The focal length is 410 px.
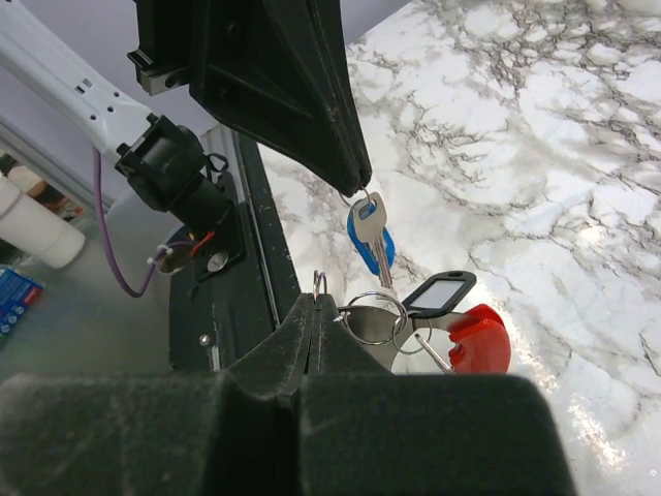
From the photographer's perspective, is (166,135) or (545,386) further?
(166,135)

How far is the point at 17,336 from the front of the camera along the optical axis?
0.635 m

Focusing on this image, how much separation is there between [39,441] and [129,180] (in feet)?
1.550

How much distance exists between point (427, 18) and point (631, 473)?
61.5 centimetres

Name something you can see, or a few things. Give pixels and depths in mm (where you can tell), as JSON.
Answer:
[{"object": "keyring", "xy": [370, 310]}, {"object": "blue-headed keys", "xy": [369, 233], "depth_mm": 199}]

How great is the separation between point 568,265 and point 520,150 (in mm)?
131

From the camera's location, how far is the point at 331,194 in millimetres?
463

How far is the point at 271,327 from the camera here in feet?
1.278

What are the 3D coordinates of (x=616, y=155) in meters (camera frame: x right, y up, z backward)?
(0.223, 0.075, -0.316)

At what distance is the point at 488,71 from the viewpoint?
0.458 meters

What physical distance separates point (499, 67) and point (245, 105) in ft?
1.249

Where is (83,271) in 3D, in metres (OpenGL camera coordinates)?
(-0.411, -0.035, -0.661)

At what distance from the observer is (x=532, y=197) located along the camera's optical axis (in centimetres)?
33.0

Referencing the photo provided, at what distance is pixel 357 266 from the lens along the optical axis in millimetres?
379

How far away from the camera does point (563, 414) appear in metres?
0.233

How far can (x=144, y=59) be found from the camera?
0.163m

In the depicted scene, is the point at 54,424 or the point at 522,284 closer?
the point at 54,424

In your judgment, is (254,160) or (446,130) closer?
(446,130)
